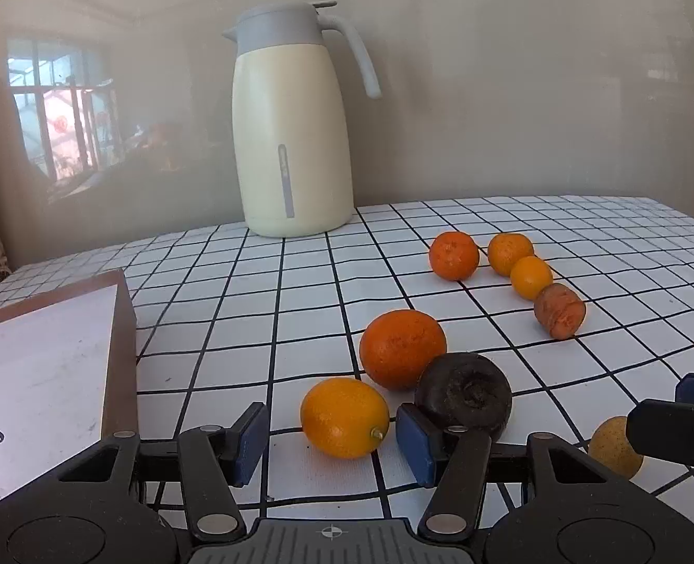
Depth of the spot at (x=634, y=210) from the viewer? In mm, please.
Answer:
About 480 millimeters.
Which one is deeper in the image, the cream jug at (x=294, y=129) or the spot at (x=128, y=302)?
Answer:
The cream jug at (x=294, y=129).
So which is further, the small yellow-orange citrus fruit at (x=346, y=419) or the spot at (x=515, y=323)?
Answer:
The spot at (x=515, y=323).
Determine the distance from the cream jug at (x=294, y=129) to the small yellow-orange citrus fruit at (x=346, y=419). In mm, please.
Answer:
About 326 millimeters.
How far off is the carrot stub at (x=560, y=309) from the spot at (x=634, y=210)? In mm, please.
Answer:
About 445 millimeters.
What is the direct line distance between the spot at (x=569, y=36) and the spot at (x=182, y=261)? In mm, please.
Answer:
About 670 millimeters.
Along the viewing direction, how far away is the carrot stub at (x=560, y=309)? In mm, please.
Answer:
About 205 millimeters.
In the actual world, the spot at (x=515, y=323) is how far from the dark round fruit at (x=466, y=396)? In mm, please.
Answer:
About 110 millimeters.
